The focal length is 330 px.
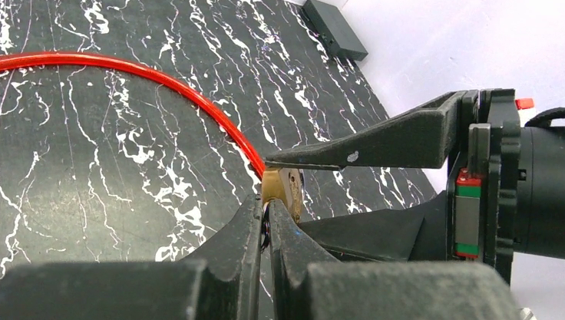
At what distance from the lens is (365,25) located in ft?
2.584

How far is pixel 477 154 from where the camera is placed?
0.394 ft

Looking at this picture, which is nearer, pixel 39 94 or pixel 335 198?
pixel 39 94

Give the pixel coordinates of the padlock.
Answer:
[283,194]

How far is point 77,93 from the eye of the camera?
0.343 m

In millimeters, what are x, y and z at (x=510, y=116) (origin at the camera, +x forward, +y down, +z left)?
(131, -17, -89)

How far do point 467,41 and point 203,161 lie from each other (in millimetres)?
540

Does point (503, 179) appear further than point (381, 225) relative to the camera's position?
No

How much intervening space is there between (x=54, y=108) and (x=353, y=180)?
1.318 ft

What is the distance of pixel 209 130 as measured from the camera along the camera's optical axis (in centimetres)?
41.5

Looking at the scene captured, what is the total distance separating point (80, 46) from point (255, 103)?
0.759ft

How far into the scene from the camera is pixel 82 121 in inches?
12.94

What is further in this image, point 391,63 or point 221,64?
point 391,63

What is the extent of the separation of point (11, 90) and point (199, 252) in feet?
1.104

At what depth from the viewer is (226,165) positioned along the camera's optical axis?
0.401 metres

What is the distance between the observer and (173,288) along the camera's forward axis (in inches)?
1.25

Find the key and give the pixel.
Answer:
(266, 225)

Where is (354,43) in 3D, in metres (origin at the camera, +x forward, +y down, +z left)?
(0.756, -0.263, -0.161)

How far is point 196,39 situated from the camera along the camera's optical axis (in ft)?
1.638
